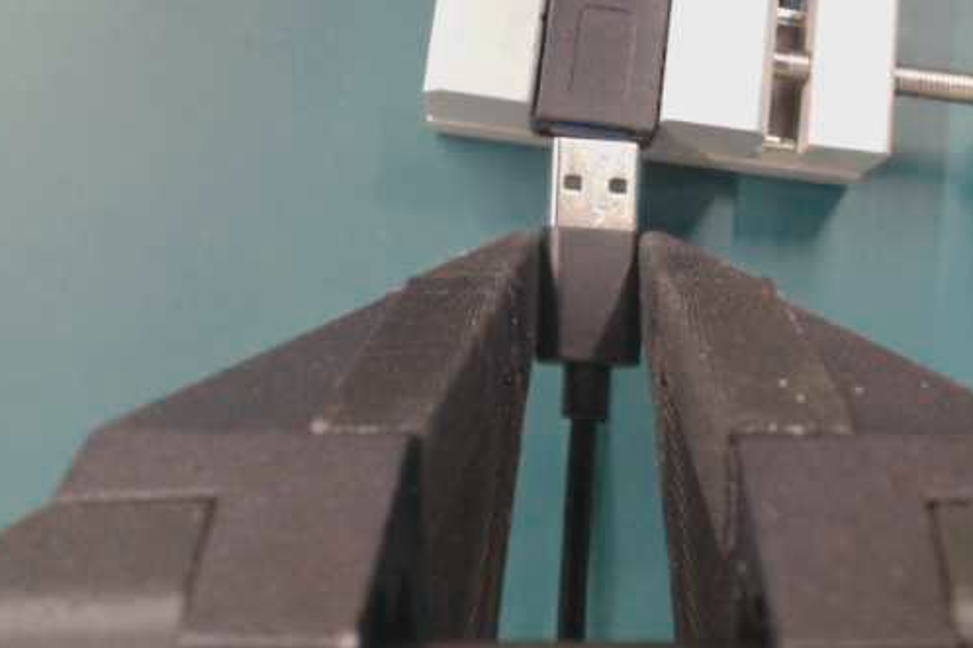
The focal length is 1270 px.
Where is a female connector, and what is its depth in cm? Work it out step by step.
Position in the image: (602, 42)
Edge pixels: (550, 21), (666, 33)
Size in the image = √((666 - 550)² + (33 - 21)²) = 117 px
Actual size ≈ 1.5 cm
Depth = focal length · actual size / size in the image = 1270 · 1.5 / 117 = 16.3 cm
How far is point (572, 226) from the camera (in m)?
0.17
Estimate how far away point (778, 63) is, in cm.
17.1
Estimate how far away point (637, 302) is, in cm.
17.1
